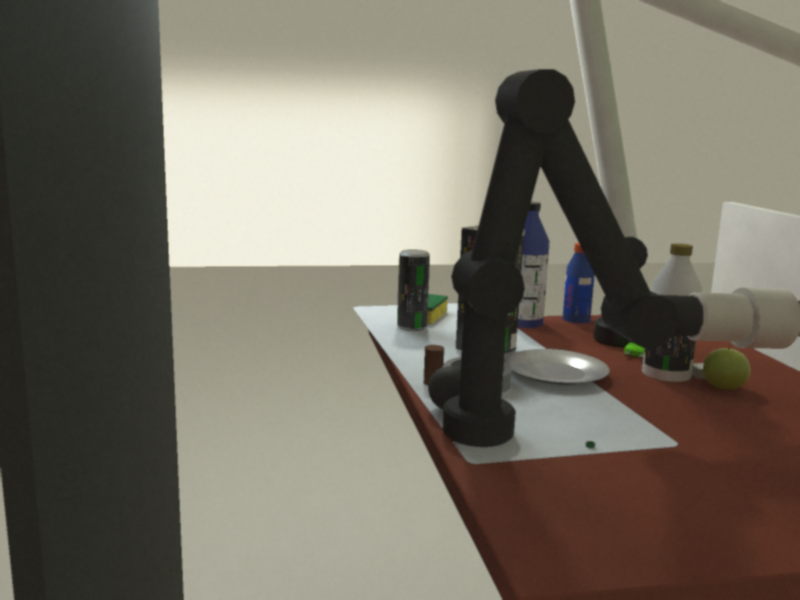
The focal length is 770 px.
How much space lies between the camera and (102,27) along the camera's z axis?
75.1 cm

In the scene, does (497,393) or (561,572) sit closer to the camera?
(561,572)

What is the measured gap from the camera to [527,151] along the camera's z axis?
0.812m

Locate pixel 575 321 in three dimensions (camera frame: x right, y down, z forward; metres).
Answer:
(0.319, 0.039, 1.401)

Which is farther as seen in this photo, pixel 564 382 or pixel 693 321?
pixel 564 382

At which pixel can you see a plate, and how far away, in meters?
(557, 366), 1.146 meters

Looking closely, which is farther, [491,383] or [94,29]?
[491,383]

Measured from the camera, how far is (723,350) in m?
1.075

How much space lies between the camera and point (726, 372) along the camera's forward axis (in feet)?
3.459

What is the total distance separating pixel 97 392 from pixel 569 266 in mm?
915

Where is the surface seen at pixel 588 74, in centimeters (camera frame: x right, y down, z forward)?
(28.9, -34.6, 118.4)

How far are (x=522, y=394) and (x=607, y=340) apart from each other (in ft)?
0.963

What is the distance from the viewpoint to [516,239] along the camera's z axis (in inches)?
32.99

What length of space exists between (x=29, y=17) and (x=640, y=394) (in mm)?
853

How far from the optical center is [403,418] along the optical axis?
291.7cm

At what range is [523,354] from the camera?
1.169m

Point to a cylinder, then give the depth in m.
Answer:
[432,361], 1.050 m

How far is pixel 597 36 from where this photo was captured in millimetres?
1165

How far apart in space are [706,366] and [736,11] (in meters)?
0.538
